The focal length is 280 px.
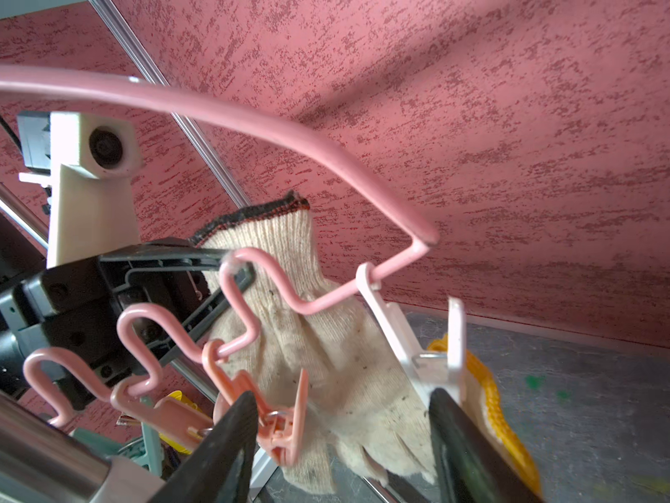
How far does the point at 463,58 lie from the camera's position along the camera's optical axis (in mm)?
321

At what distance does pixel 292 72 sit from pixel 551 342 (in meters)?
0.61

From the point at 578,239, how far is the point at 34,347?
1.735 ft

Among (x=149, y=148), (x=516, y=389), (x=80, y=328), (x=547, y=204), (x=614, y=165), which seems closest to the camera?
(x=80, y=328)

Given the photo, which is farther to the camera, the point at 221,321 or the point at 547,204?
the point at 547,204

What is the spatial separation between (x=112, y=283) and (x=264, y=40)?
0.48 metres

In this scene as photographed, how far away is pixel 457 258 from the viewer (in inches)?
20.66

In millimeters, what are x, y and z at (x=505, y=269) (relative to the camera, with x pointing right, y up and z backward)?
(293, -28, -475)

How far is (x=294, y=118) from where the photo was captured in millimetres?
553

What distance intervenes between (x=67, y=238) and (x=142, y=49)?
2.731ft

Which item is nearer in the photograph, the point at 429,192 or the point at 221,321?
the point at 221,321

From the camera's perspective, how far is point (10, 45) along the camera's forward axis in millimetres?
612

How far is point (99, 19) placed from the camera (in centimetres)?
70.4

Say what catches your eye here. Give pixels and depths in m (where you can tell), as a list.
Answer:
- white clip (444, 374)
- salmon clip (279, 418)
- off-white glove (293, 322): 0.154 m

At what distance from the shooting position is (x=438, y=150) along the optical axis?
1.351ft

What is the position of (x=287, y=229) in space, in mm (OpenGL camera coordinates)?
(-24, 11, -148)

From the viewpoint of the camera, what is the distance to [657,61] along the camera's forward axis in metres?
0.24

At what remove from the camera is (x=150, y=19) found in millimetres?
640
